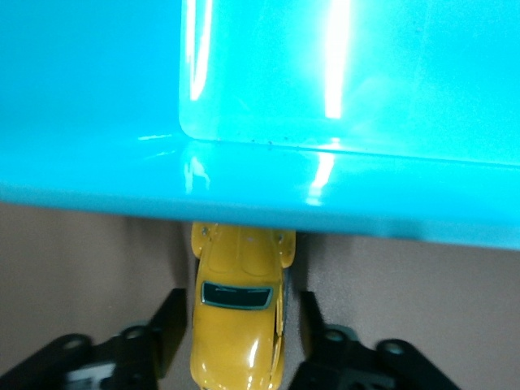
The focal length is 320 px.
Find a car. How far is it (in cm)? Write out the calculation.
Position in the image: (240, 288)
Edge pixels: (194, 306), (285, 306)
Size in the image = 285 - 194 = 91 px
Physical size ≈ 3.8 cm
Distance = focal length * physical size / size in the image = 320 * 3.8 / 91 = 13.4 cm
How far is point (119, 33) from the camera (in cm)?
10.2
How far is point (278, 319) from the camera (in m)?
0.134
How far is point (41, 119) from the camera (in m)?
0.071
